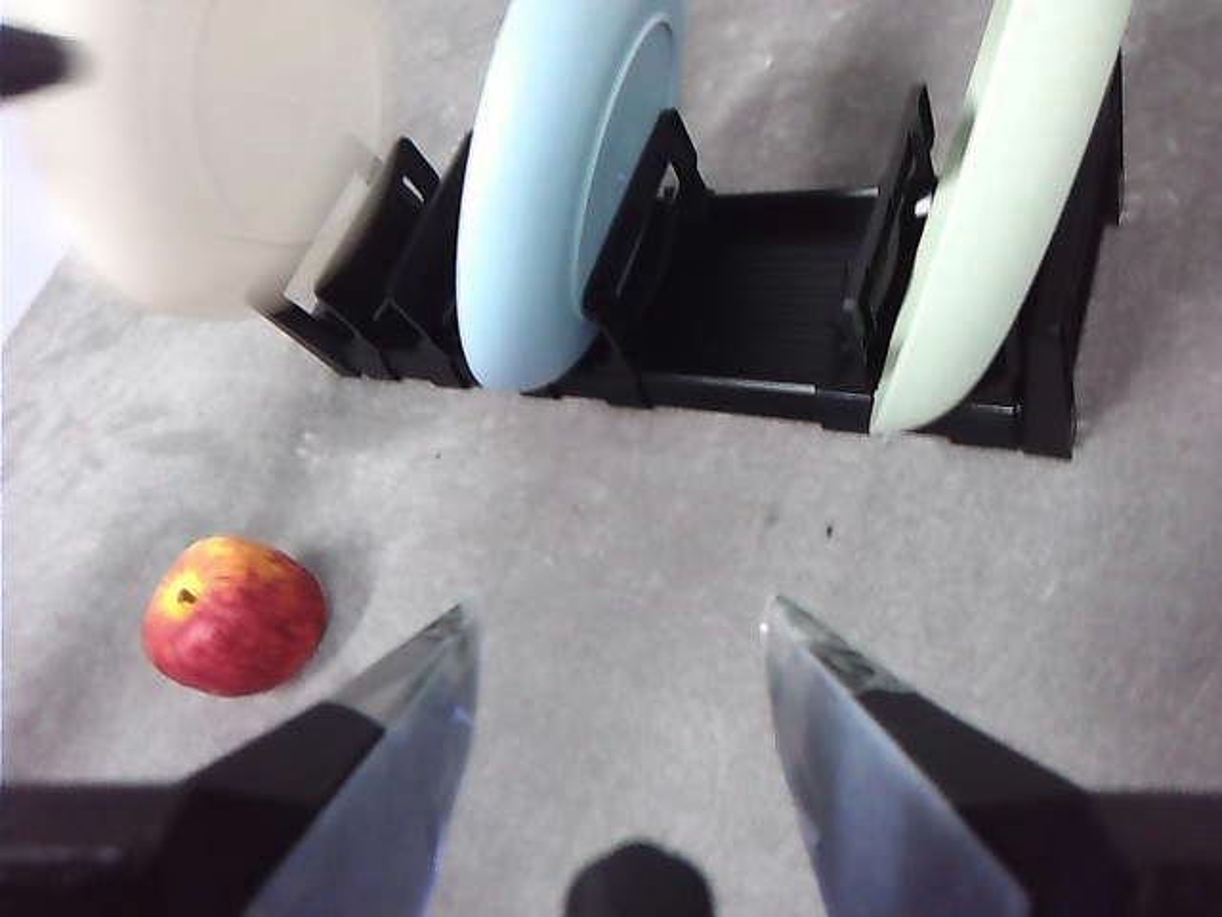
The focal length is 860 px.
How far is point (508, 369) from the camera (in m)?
0.336
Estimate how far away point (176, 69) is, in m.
0.334
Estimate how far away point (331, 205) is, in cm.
43.9
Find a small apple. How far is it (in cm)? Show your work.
Position in the image: (235, 614)
Edges: (158, 581), (312, 658)
Apparent size = sqrt((312 - 158)^2 + (658 - 581)^2) = 172 px
True size ≈ 7.9 cm
Distance = focal length * true size / apparent size = 860 * 7.9 / 172 = 39.5 cm
